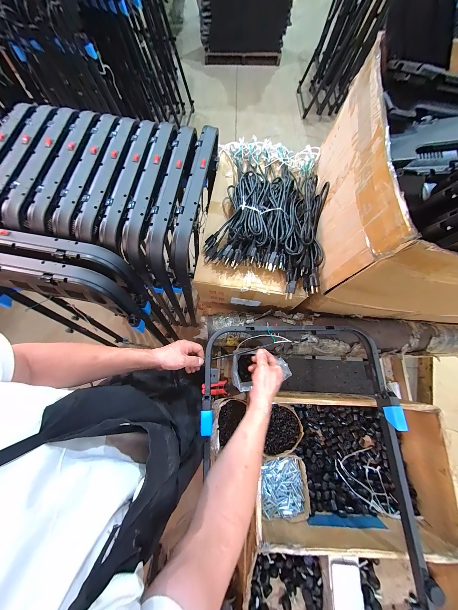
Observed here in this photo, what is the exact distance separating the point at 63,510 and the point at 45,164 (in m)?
0.760

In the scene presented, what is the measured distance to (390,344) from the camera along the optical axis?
602 mm

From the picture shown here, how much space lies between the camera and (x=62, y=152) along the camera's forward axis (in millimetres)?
552

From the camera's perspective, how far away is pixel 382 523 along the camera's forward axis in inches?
22.48

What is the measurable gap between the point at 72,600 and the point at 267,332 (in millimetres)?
521

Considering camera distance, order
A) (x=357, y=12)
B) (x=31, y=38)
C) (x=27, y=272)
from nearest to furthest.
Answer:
(x=27, y=272) → (x=31, y=38) → (x=357, y=12)

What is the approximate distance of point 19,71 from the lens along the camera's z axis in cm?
123.6

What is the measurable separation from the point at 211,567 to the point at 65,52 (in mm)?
2116

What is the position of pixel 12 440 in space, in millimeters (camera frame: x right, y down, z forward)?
(-225, 142, 204)

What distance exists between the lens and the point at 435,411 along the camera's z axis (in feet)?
1.805

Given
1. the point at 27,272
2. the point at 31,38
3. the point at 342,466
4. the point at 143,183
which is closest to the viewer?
the point at 27,272

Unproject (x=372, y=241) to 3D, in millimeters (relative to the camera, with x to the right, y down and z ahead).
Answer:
(272, -121, 372)

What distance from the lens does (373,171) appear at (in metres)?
0.372

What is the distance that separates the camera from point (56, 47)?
106.7 centimetres

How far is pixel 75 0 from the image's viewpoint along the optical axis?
1.153 metres

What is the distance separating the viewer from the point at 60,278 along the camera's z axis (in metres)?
0.446

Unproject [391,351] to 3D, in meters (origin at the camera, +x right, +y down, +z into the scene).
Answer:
(0.498, 0.142, 0.601)

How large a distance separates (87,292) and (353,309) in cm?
74.0

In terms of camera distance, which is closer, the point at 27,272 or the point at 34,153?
the point at 27,272

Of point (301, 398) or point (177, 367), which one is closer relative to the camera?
point (177, 367)

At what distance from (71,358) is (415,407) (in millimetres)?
891

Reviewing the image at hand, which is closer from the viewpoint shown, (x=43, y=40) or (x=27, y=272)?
(x=27, y=272)

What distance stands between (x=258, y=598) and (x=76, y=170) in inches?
50.84
